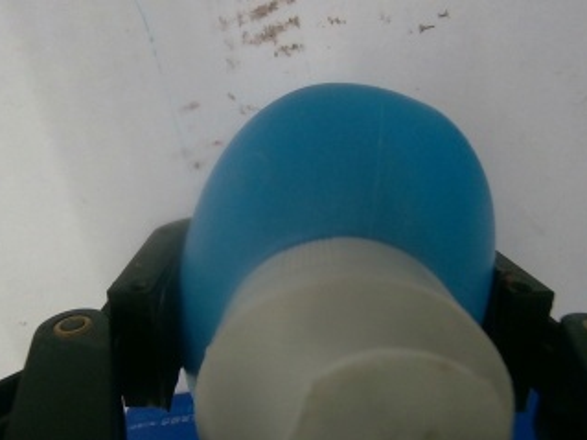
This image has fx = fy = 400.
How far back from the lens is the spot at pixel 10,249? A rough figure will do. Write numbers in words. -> Nine inches.
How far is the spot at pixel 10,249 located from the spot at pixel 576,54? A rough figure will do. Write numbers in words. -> Thirteen inches.
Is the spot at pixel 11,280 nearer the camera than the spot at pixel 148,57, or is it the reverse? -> The spot at pixel 148,57.
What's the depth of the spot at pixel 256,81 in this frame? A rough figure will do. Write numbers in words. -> Eight inches.
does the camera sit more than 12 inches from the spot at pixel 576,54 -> No.
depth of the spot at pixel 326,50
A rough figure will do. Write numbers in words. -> Eight inches.
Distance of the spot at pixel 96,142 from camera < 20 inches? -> Yes.
